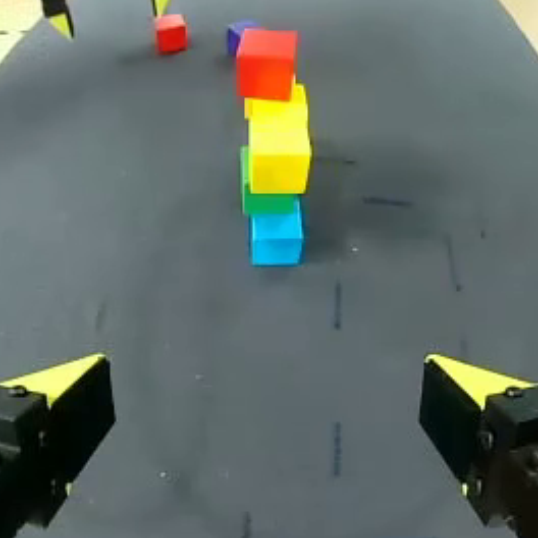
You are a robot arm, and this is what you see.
The straight-line distance between the red cube located at column 265, row 54 and the yellow cube located at column 280, row 143 is 4.9 cm.
The breadth of the red cube located at column 265, row 54 is about 3.0 cm.
The span of the yellow cube located at column 280, row 143 from edge to edge is 3.0 cm.
